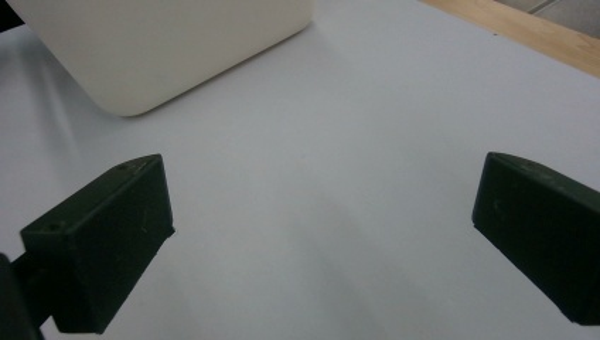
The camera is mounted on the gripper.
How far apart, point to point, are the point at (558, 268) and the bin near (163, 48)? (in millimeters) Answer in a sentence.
The point at (558, 268) and the bin near (163, 48) sit about 272 millimeters from each other.
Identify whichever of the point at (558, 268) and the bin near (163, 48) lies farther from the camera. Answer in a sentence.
Given the point at (558, 268) and the bin near (163, 48), the farther one from the lens is the bin near (163, 48).
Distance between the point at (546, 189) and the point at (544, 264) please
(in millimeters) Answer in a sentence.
The point at (546, 189) and the point at (544, 264) sit about 17 millimeters from each other.
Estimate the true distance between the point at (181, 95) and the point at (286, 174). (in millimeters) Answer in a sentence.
The Euclidean distance from the point at (181, 95) to the point at (286, 174) measures 143 millimeters.
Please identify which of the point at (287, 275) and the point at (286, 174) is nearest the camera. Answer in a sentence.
Between the point at (287, 275) and the point at (286, 174), the one that comes first in depth is the point at (287, 275).
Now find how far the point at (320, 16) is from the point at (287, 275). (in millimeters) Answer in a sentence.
The actual distance between the point at (287, 275) and the point at (320, 16) is close to 303 millimeters.
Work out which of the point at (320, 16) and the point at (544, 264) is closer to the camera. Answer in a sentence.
Comparing the point at (320, 16) with the point at (544, 264), the nearer to the camera is the point at (544, 264).
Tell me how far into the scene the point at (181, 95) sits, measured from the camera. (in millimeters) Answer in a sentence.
Seen from the camera, the point at (181, 95) lies at a depth of 295 millimeters.
